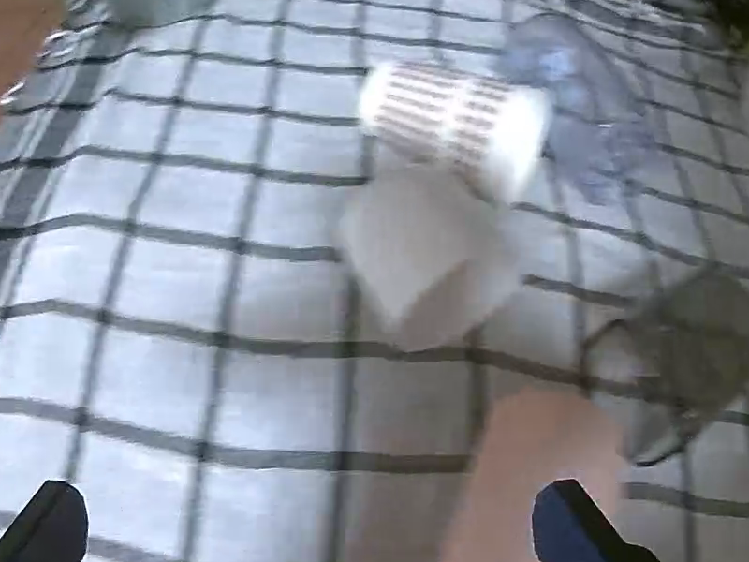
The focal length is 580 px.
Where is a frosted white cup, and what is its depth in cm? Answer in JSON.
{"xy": [433, 258], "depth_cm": 22.0}
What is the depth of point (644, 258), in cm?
30.2
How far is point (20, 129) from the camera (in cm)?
33.7
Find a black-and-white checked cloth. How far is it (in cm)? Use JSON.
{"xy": [136, 317], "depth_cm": 27.3}
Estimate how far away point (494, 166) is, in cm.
27.1
